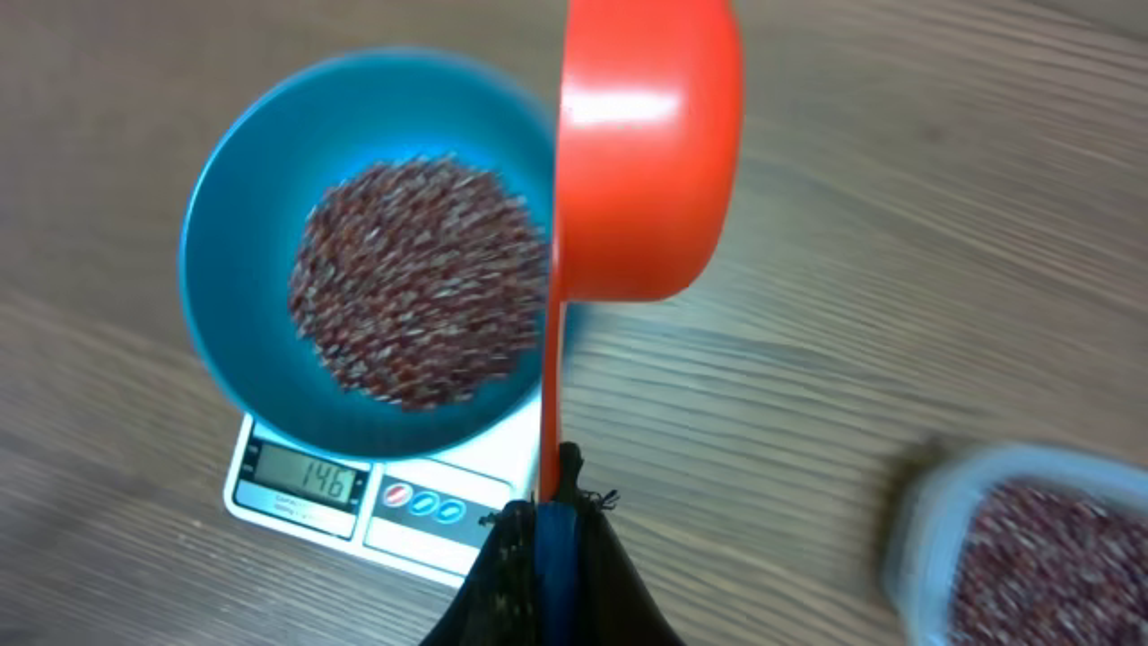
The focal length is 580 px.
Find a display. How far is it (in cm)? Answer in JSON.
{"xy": [293, 472], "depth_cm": 30.3}
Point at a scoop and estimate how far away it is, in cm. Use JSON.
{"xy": [652, 65], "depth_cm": 9.7}
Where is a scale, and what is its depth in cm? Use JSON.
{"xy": [391, 512], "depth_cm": 30.2}
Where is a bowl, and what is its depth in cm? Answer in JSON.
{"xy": [384, 104], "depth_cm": 26.2}
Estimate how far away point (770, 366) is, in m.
0.329
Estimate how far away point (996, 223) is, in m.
0.340
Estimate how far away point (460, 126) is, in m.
0.272
